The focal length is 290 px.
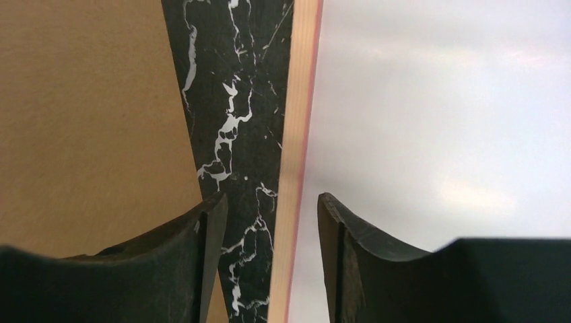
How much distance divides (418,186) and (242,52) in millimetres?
154

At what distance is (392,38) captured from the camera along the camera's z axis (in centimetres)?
17.5

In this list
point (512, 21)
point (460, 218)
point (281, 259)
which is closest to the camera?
point (512, 21)

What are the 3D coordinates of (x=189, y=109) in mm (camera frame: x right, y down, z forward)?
(-78, -45, 237)

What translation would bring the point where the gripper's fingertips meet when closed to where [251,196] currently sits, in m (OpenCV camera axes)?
(-0.021, 0.009, 0.092)

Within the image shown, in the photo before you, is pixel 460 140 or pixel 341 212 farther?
pixel 460 140

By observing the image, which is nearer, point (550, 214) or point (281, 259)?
point (550, 214)

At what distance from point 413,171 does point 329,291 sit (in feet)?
0.360

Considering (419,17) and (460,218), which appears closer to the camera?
(419,17)

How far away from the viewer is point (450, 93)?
0.570 ft

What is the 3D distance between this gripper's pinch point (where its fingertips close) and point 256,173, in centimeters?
8.6

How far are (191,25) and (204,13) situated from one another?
0.014 meters

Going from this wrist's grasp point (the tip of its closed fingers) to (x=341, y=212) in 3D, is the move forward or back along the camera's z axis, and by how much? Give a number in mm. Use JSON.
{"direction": "back", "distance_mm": 39}

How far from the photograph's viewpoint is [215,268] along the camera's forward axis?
5.17 inches

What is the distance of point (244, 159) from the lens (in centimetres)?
23.3

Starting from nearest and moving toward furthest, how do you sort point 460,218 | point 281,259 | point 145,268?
point 145,268
point 460,218
point 281,259

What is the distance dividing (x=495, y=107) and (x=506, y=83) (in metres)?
0.014

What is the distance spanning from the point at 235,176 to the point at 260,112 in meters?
0.059

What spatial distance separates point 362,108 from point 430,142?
0.048 meters

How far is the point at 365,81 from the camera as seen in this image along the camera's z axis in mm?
187

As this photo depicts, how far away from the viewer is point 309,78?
0.611ft

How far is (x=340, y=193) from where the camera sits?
0.702ft

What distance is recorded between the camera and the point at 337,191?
214mm

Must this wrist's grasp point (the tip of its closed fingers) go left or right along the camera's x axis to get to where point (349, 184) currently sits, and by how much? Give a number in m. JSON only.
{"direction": "right", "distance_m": 0.054}

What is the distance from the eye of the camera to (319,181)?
21.6 cm

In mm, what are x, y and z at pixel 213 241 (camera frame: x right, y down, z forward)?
(-31, 33, 125)

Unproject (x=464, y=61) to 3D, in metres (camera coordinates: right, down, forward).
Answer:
(0.103, -0.060, 0.167)
